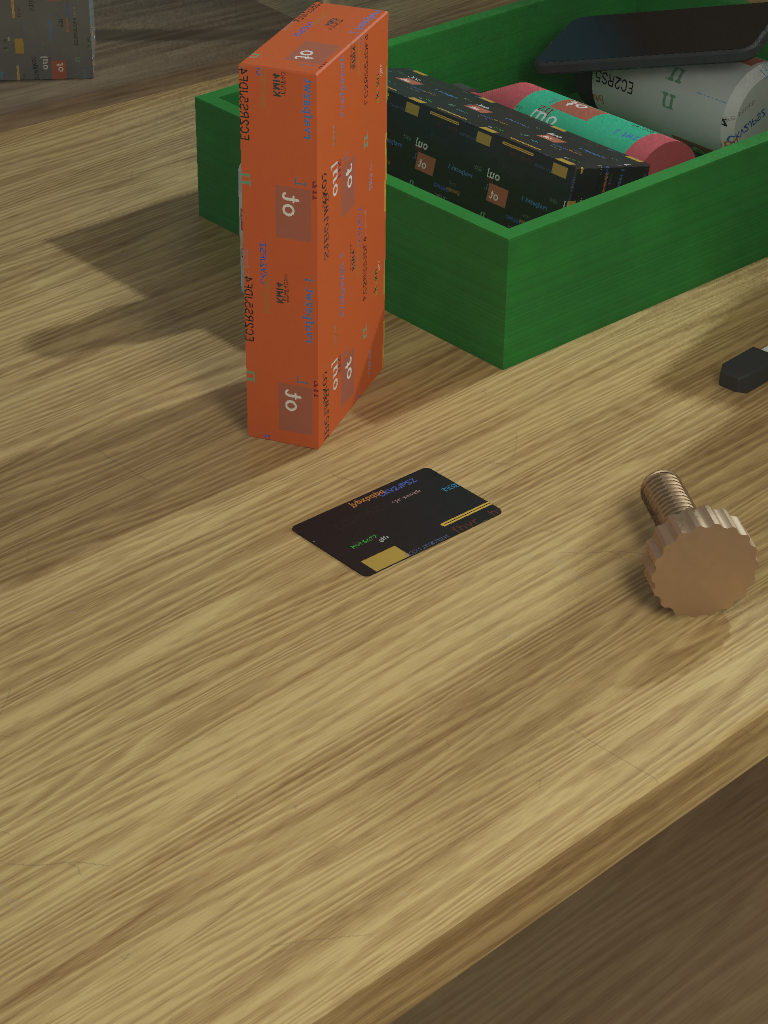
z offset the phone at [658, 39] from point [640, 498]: 307 mm
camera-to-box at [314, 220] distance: 1002 mm
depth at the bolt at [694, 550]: 927 mm
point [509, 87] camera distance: 1315 mm
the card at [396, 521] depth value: 1010 mm
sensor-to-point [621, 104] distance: 1391 mm
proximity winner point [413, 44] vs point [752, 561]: point [752, 561]
